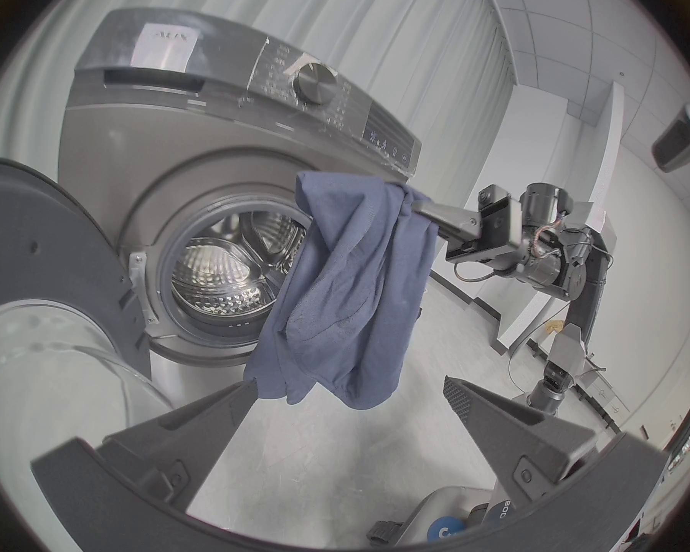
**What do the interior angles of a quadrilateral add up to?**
They add up to 360 degrees.

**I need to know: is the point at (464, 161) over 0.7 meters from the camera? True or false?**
True

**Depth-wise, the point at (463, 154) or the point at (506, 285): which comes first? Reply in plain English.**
Out of the point at (463, 154) and the point at (506, 285), closest to the camera is the point at (463, 154).

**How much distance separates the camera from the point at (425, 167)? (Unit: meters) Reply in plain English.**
From the viewpoint of this photo, the point at (425, 167) is 1.31 meters away.

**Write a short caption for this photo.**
Robot handling laundry

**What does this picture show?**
A robot arm holds up a piece of blue-grey fabric in front of an open front-loading washing machine, with another gripper's dark jaws in the foreground.

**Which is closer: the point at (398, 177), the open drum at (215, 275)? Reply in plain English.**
Depth-wise, of the point at (398, 177) and the open drum at (215, 275), the nearer is the point at (398, 177).

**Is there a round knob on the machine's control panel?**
Yes, there is.

